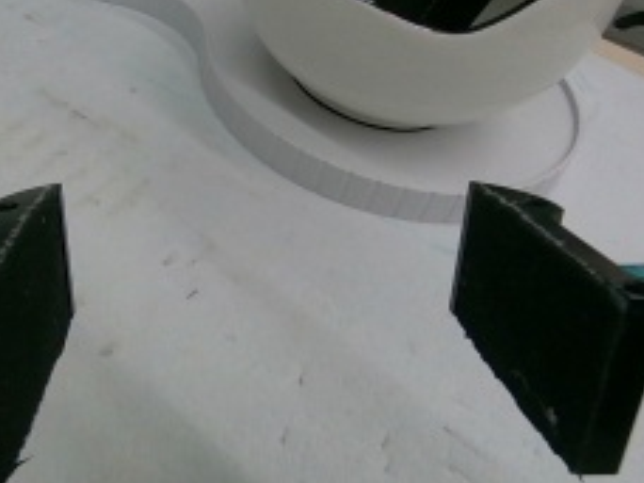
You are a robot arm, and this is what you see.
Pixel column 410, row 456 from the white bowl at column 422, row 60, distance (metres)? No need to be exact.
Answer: ~0.12 m.
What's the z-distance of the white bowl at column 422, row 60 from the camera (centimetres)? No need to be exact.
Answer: ~20 cm.
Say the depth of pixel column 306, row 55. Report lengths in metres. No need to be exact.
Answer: ~0.21 m.
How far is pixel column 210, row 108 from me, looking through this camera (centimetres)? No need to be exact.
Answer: ~25 cm.
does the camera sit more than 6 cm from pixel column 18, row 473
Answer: Yes.
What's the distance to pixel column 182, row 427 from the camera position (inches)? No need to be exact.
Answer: ~6 in.
